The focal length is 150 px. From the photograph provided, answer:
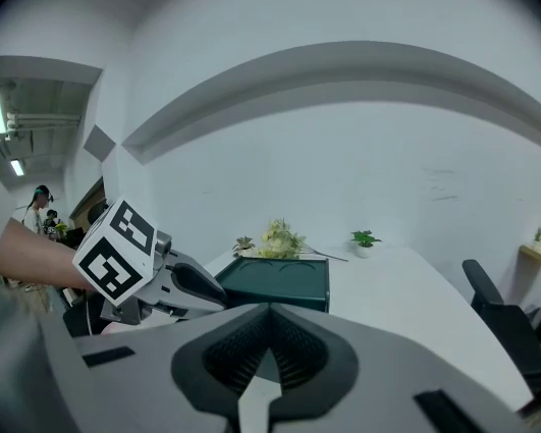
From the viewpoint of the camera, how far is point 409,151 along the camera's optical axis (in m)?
0.44

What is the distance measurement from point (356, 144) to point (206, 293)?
64.2 centimetres

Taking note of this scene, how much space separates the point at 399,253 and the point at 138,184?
149.2cm

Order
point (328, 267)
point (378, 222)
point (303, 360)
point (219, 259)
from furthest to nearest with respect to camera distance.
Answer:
point (219, 259) > point (378, 222) > point (328, 267) > point (303, 360)

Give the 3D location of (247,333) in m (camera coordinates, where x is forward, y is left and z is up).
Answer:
(0.074, 0.014, -0.067)

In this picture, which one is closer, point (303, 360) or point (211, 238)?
point (303, 360)

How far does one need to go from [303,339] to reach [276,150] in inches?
25.02

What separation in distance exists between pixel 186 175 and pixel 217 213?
283mm

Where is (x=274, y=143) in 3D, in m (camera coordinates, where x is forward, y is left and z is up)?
(0.604, -0.016, 0.300)

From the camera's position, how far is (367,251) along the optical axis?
469mm

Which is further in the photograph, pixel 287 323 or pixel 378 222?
pixel 378 222

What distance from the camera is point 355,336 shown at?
5.6cm

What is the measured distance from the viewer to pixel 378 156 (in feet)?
1.60

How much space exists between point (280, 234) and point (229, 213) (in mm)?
304

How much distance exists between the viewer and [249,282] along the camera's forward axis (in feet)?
1.02

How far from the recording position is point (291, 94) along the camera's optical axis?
21.37 inches

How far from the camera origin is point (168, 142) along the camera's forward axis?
788 mm

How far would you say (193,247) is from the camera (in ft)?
2.82

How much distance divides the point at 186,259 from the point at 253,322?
0.584 feet

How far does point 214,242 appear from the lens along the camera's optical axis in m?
0.80

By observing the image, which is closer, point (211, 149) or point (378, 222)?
point (378, 222)

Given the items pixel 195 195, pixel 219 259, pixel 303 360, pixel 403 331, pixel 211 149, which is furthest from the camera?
pixel 195 195

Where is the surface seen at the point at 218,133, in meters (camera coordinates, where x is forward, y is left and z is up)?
(0.675, 0.244, 0.393)
